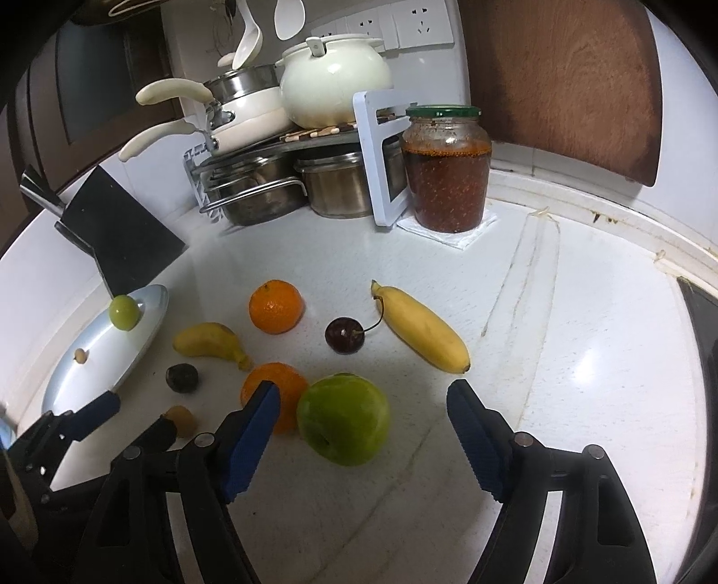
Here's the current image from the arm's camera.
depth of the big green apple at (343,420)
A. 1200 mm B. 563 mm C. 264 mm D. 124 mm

D

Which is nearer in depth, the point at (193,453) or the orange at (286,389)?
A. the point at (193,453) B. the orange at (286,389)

A

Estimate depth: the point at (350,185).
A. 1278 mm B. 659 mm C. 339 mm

C

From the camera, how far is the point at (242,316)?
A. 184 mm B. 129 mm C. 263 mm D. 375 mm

C

